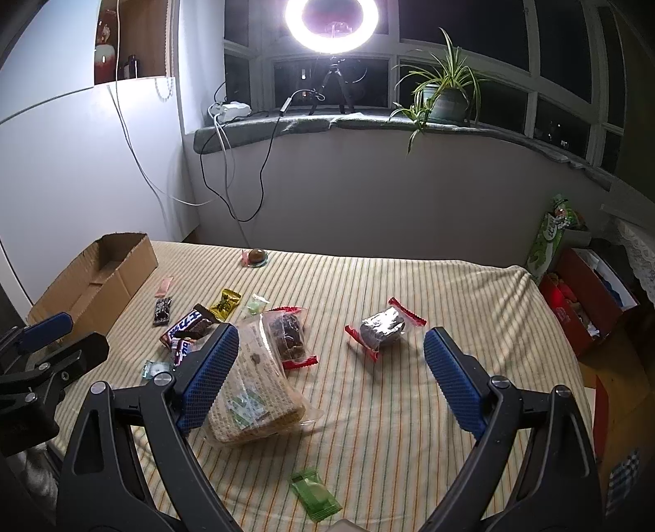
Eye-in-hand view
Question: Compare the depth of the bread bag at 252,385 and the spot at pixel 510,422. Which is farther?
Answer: It's the bread bag at 252,385.

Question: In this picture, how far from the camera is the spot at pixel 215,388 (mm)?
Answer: I'd say 83 millimeters.

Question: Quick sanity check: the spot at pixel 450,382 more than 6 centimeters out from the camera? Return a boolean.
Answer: true

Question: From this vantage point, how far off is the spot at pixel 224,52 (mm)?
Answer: 717 millimeters or so.

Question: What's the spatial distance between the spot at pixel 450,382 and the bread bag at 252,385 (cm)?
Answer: Around 16.0 centimeters, point to point.

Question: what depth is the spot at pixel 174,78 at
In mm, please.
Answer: It's roughly 490 millimeters from the lens.

